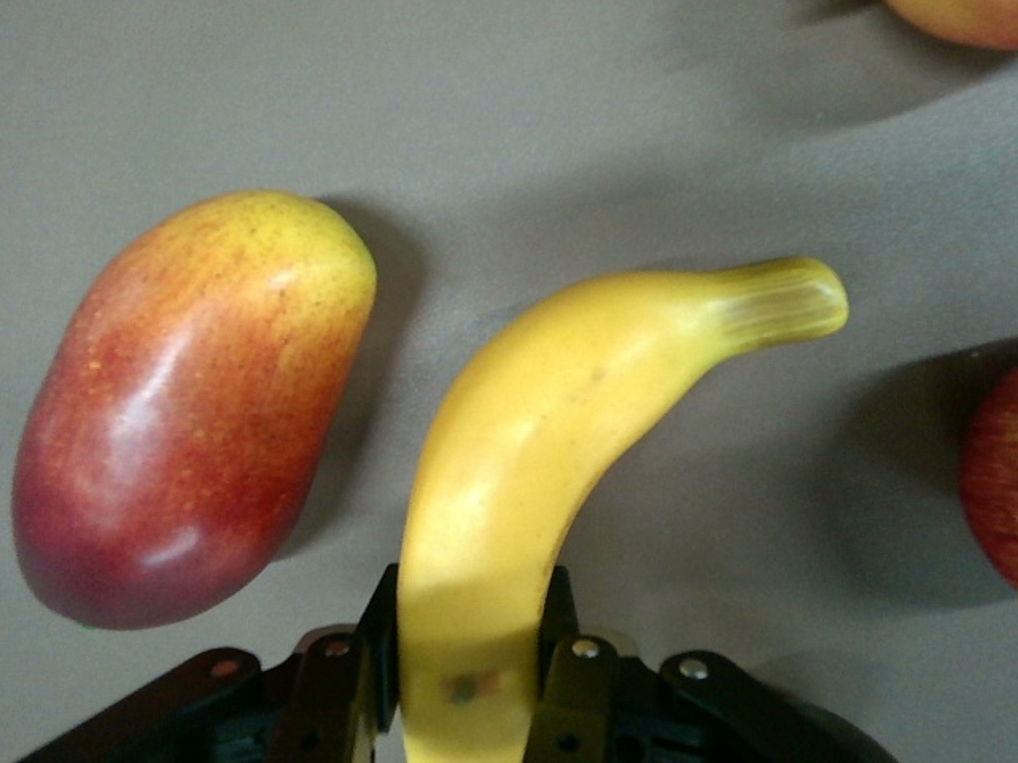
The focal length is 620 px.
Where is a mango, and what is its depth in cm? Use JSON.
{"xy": [191, 398], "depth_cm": 12.7}
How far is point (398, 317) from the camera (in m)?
0.17
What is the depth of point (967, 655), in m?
0.17
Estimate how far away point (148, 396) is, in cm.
12.6
